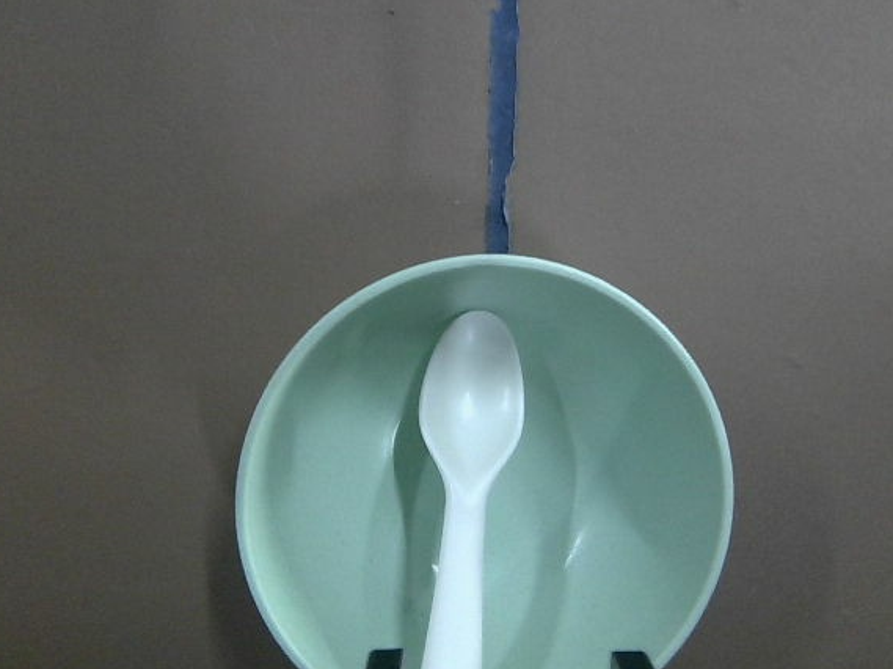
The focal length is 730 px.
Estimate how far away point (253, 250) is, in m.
0.250
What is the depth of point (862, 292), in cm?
26.7
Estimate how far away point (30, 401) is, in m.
0.248
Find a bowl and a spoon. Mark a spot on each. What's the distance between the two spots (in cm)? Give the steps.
Bowl: pixel (611, 500), depth ≈ 24.4 cm
Spoon: pixel (473, 385), depth ≈ 23.7 cm
Gap across the image ≈ 6.1 cm
Depth gap = 24.4 - 23.7 = 0.7 cm
Straight-line distance = √(gap across the image² + depth gap²) = √(6.1² + 0.7²) = 6.1 cm
